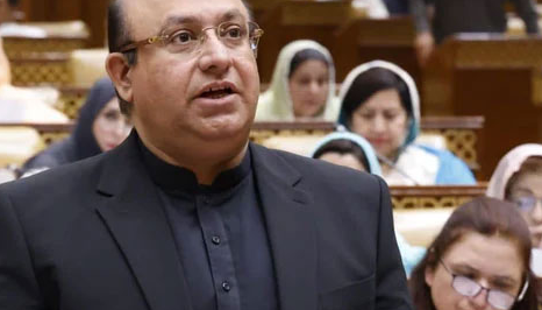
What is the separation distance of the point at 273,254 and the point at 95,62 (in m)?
9.78

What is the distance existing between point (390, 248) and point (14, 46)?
1175cm

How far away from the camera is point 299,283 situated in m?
2.55

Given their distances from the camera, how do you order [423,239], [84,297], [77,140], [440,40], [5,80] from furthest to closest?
[440,40] → [5,80] → [77,140] → [423,239] → [84,297]

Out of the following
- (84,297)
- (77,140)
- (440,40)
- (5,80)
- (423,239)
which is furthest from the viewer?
(440,40)

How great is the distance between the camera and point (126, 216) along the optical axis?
102 inches

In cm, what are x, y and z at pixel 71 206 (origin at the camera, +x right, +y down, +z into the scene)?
(-18, 5, 259)

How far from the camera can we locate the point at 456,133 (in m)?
9.88

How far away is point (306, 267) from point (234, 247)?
7 cm

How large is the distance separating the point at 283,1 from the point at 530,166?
793 cm

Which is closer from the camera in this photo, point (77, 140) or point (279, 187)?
point (279, 187)

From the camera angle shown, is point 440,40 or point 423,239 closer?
point 423,239

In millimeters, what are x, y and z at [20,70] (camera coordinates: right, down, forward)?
(-1152, -388, 12917)

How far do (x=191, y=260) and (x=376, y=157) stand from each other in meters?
5.20

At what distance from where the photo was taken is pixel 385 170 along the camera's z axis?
8343 mm

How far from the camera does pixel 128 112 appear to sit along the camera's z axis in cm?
274

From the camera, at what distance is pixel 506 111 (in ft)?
39.4

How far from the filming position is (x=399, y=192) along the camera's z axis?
7.57m

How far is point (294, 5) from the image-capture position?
582 inches

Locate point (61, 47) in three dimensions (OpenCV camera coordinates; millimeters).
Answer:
(-1094, -561, 14649)

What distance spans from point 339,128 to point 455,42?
3.50 m

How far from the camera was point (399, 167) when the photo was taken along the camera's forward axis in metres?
8.50

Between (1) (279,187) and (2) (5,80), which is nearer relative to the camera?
(1) (279,187)
